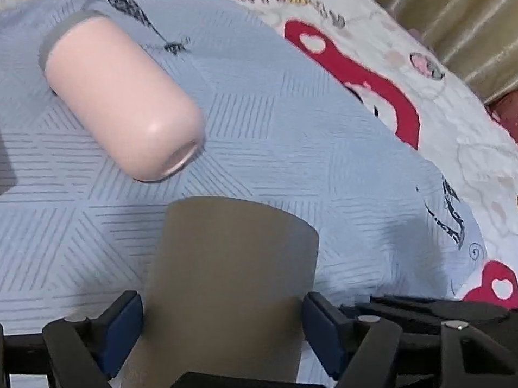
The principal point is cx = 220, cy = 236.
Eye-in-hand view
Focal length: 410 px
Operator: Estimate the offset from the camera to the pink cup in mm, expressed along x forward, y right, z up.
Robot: (216, -40, 46)
